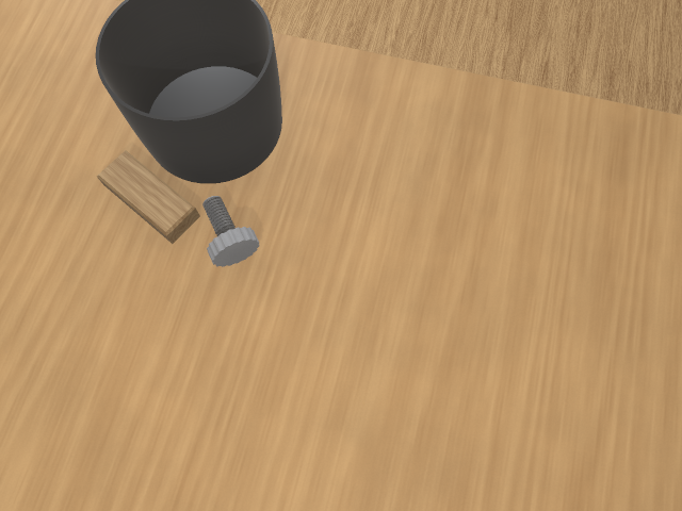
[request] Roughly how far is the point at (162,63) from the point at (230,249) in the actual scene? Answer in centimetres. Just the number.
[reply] 13.9
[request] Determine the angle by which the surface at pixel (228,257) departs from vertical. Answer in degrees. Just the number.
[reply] 0
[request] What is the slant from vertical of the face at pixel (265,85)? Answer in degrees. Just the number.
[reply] 0
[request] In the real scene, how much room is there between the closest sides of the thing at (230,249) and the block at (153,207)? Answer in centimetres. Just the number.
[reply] 0.5
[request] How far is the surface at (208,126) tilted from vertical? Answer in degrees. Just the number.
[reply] 0
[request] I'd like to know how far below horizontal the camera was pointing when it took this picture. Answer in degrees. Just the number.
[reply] 70
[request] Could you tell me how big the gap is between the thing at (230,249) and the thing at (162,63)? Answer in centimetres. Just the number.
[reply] 1.6
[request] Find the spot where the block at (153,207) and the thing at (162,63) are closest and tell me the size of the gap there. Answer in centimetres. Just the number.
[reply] 0.8
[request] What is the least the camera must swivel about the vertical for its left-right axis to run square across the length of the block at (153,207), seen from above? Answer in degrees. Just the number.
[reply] 48
